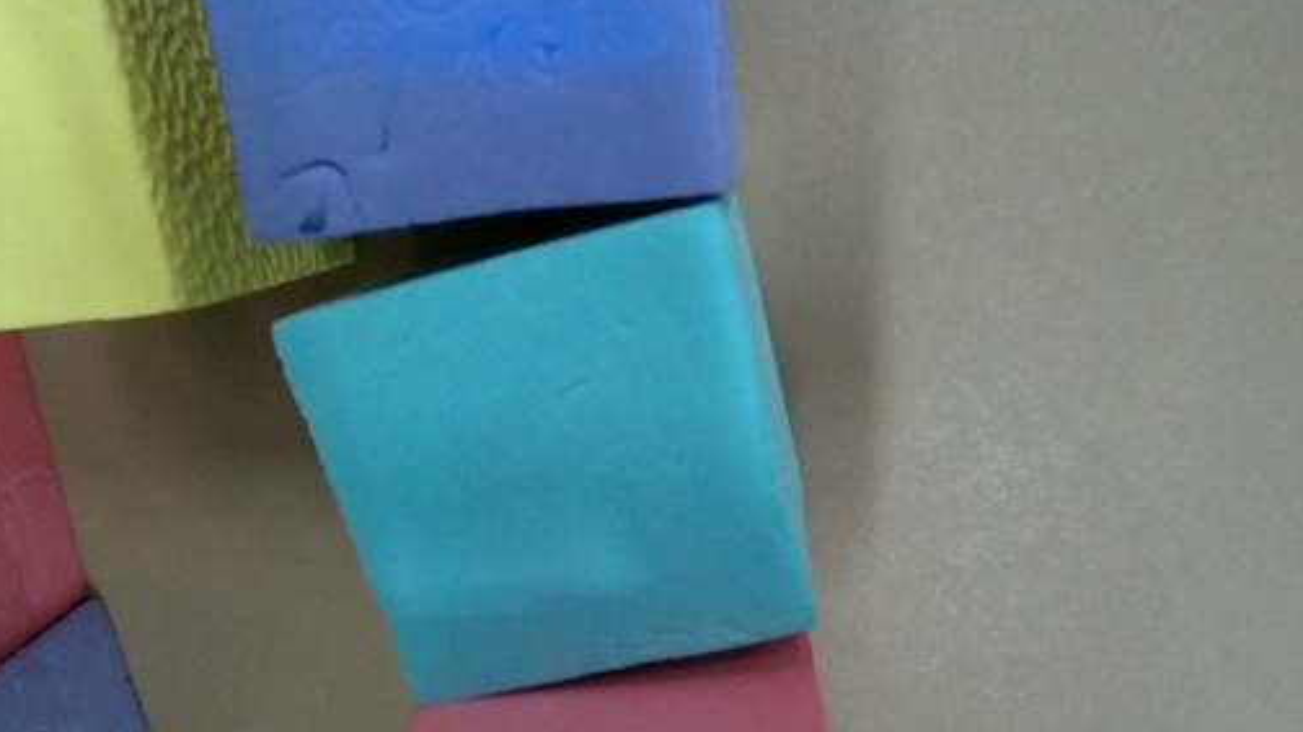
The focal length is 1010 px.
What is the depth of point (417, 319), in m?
0.125
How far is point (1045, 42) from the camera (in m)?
0.165
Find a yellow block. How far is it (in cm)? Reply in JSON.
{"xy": [47, 166], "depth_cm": 12.6}
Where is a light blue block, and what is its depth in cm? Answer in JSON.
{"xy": [551, 433], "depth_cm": 13.0}
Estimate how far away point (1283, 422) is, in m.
0.182
